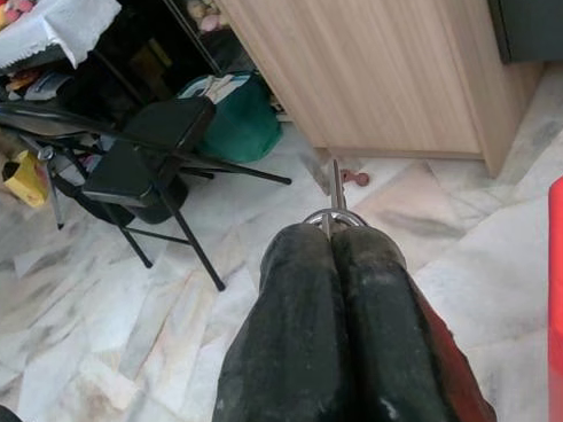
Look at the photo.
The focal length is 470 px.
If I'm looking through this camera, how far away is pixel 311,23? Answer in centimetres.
104.8

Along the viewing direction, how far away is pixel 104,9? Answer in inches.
61.8

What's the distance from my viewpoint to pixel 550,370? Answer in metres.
0.458

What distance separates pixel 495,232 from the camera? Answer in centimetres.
104.2

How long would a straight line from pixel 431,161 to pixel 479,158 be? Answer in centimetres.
15.1

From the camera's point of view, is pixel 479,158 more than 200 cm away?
No

